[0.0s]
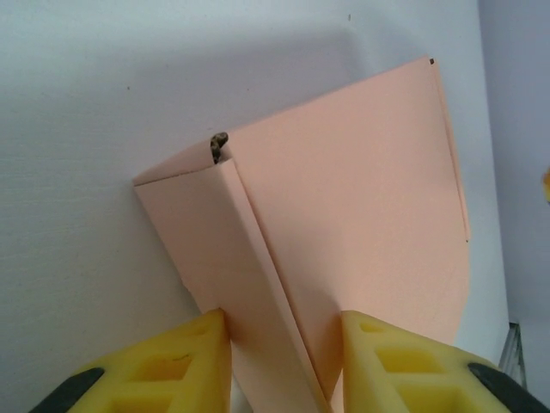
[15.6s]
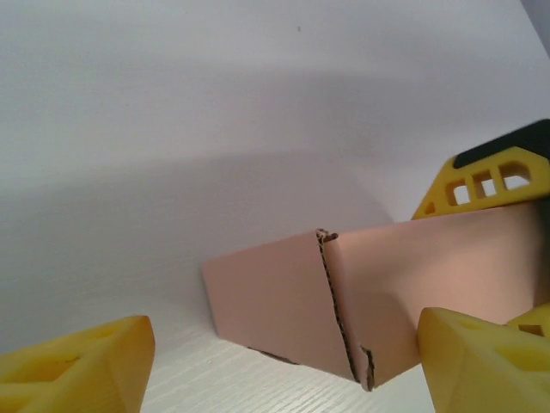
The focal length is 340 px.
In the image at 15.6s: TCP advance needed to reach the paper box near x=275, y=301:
2.0 centimeters
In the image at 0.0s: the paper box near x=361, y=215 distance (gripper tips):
4.3 centimeters
